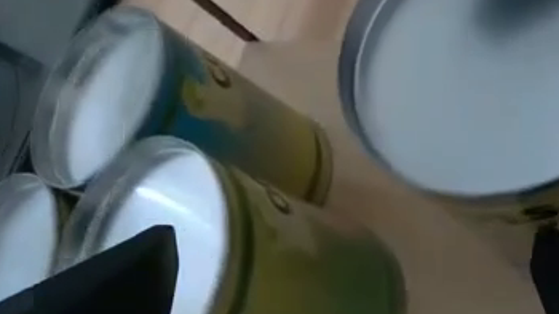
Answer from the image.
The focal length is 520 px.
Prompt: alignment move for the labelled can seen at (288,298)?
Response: Centering the claw on the labelled can seen at (288,298) means moving it 1.8 centimeters left and 2.5 centimeters down.

